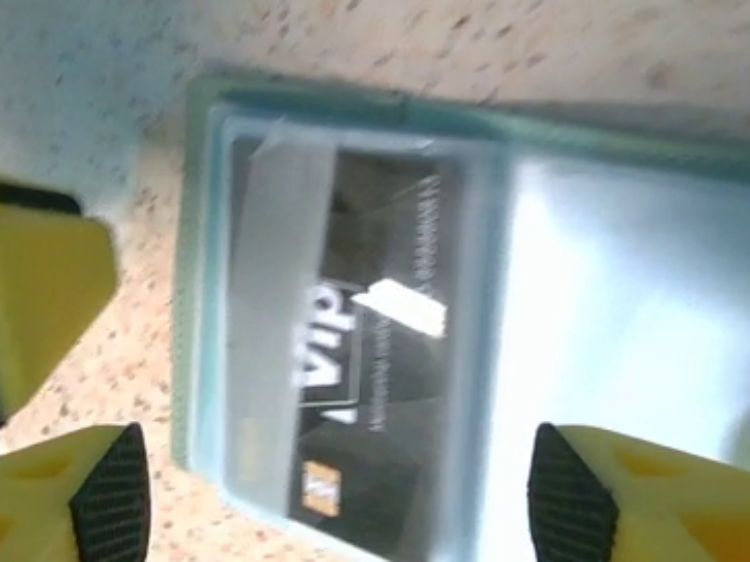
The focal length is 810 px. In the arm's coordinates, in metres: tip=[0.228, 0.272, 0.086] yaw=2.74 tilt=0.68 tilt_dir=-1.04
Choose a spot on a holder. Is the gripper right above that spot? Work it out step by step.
Holder: pixel (697, 284)
Spot straight below the gripper: (538, 328)
Gap right in the image ≈ 0.027 m
Gap up in the image ≈ 0.011 m
Image right, in the arm's axes = (cos(yaw), sin(yaw)) = (cos(2.74), sin(2.74)) = (-0.920, 0.391)
Image up, in the arm's axes = (-sin(yaw), cos(yaw)) = (-0.391, -0.920)
Move = gap right × image right + gap up × image up = 0.027 × (-0.920, 0.391) + 0.011 × (-0.391, -0.920) = (-0.029, 0.000) m
New position = tip + move = (0.228, 0.272) + (-0.029, 0.000) = (0.199, 0.272) m
Length of the move = √((-0.029)² + 0.000²) = 0.029 m
Lined up (within 0.02 m)? 0.029 ≥ 0.02, so no
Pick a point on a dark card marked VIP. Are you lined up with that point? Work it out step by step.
Dark card marked VIP: pixel (366, 323)
Spot straight below the gripper: (538, 328)
Gap right in the image ≈ -0.036 m
Gap up in the image ≈ -0.003 m
Image right, in the arm's axes = (cos(yaw), sin(yaw)) = (cos(2.74), sin(2.74)) = (-0.920, 0.391)
Image up, in the arm's axes = (-sin(yaw), cos(yaw)) = (-0.391, -0.920)
Move = gap right × image right + gap up × image up = -0.036 × (-0.920, 0.391) + (-0.003) × (-0.391, -0.920) = (0.034, -0.011) m
New position = tip + move = (0.228, 0.272) + (0.034, -0.011) = (0.262, 0.261) m
Length of the move = √(0.034² + (-0.011)²) = 0.036 m
Lined up (within 0.02 m)? 0.036 ≥ 0.02, so no
